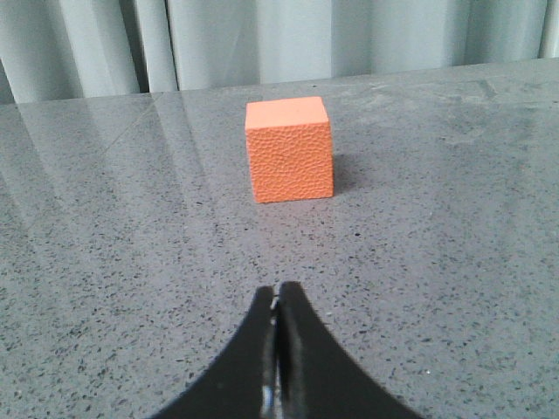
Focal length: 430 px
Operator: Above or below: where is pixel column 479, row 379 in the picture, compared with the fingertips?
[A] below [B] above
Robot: [A] below
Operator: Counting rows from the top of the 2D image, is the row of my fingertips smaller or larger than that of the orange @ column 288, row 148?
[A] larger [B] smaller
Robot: [A] larger
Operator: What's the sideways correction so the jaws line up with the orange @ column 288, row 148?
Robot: right by 0.4 cm
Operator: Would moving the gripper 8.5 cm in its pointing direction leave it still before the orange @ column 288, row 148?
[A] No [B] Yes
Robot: [B] Yes
